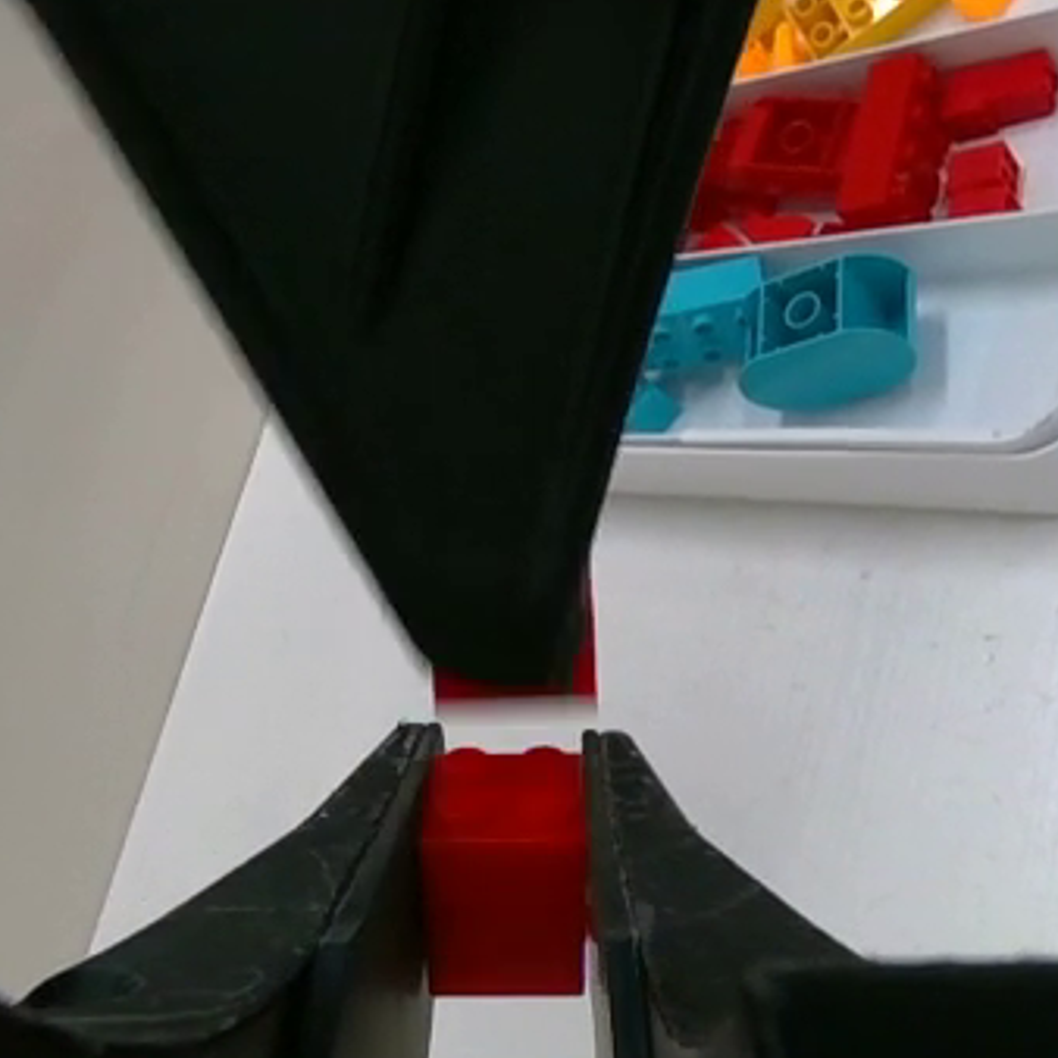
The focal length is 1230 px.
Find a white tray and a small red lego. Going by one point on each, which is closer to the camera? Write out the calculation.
White tray: pixel (990, 402), depth: about 40.4 cm
Small red lego: pixel (502, 815), depth: about 11.7 cm
Depths: 11.7 < 40.4
Closer to the camera: small red lego
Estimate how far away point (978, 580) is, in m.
0.396
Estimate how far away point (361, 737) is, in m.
0.553
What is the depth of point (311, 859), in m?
0.100
